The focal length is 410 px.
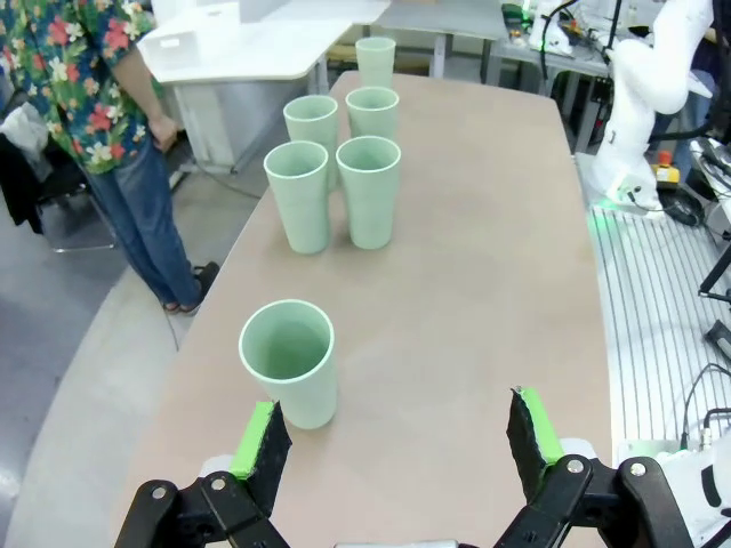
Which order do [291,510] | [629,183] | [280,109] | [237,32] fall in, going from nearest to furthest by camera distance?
[291,510]
[629,183]
[237,32]
[280,109]

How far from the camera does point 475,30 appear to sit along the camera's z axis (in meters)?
1.626

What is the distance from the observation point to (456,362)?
53.4cm

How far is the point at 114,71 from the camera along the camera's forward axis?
808 mm

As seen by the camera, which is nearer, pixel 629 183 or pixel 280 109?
pixel 629 183

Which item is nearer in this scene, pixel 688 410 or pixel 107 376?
pixel 688 410

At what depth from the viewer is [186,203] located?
2.151m

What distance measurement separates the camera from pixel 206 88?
6.191 ft

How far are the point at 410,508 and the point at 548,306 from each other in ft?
1.168

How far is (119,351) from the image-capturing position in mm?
1575

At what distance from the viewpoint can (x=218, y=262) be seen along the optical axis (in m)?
1.869

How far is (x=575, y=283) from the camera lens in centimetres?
61.2

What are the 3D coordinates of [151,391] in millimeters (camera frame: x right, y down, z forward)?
(-892, 376, 1461)

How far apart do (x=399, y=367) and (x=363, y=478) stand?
15.3cm

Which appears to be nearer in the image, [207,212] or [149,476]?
[149,476]

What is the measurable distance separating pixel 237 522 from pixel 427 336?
1.615ft

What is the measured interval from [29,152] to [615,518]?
278.5cm

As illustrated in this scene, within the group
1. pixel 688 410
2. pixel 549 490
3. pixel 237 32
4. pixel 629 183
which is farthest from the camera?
pixel 237 32

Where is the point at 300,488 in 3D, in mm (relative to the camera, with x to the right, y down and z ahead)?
(-85, 220, 436)

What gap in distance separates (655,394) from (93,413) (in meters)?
1.873

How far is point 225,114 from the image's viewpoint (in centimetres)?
204.8

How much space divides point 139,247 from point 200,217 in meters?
0.715

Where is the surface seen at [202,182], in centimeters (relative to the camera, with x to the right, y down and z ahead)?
(-102.7, -68.8, 226.4)
